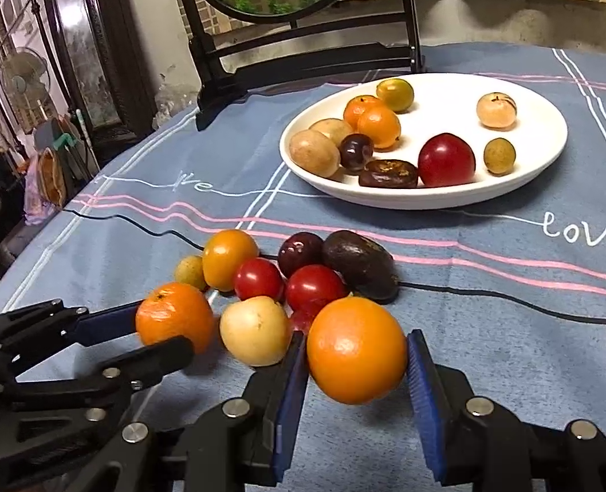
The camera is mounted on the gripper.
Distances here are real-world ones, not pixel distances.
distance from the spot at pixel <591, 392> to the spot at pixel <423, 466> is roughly 8.4 cm
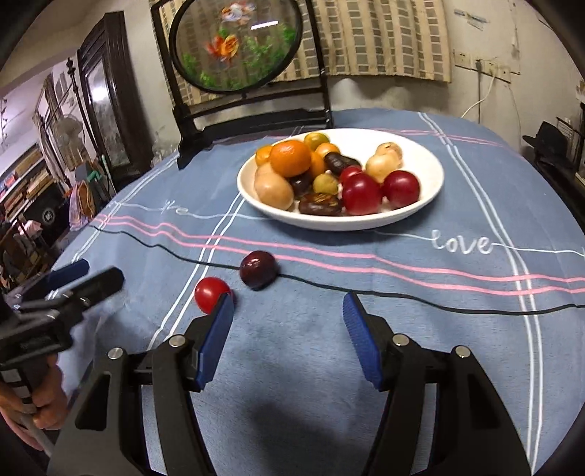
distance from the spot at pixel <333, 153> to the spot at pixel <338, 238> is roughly 12.1 cm
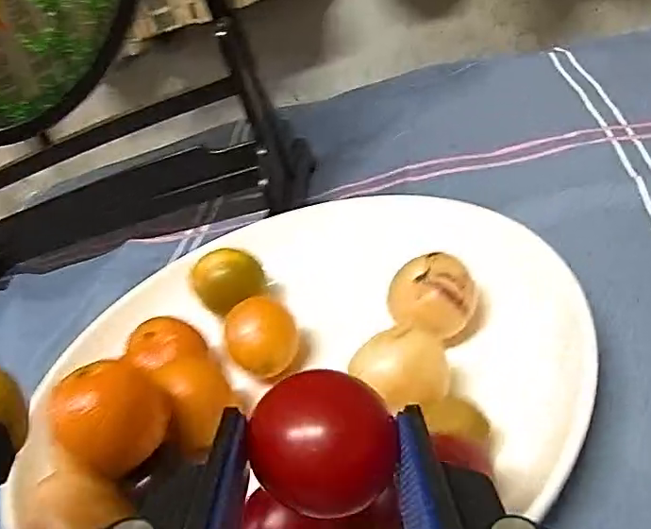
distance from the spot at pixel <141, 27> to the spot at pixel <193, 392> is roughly 80.5 cm
